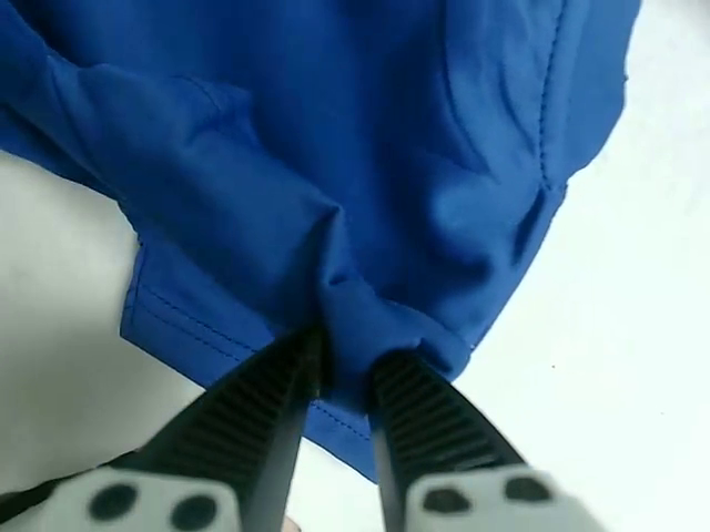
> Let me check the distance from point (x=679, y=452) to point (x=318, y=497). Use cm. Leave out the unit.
15.4
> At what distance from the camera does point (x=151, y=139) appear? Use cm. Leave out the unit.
14.2
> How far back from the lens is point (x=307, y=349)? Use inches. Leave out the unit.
4.8
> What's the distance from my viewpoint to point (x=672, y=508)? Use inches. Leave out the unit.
8.6
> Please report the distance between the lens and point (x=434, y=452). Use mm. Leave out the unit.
87
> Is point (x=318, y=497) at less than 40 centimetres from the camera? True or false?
True
